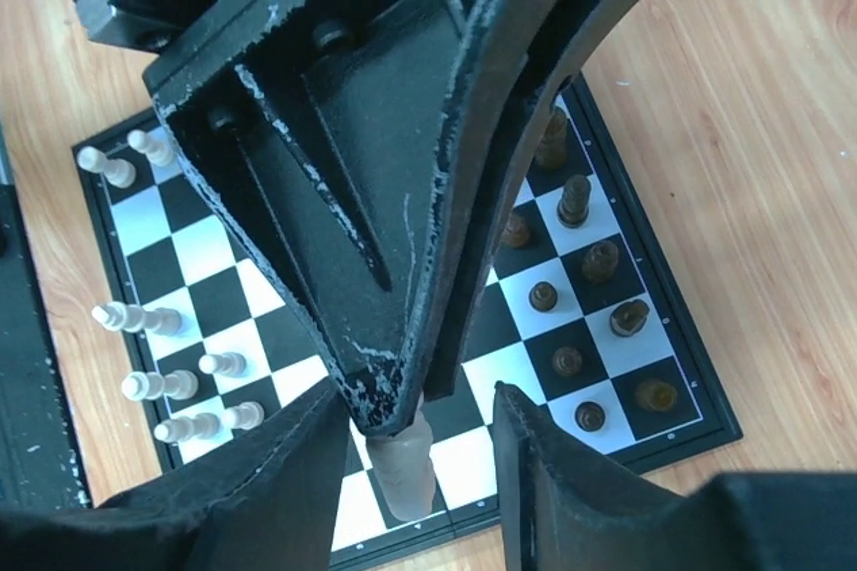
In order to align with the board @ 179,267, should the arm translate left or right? left
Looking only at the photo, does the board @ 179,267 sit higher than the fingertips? yes
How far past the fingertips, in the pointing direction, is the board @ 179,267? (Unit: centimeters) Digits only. 17.5
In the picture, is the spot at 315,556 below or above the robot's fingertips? below
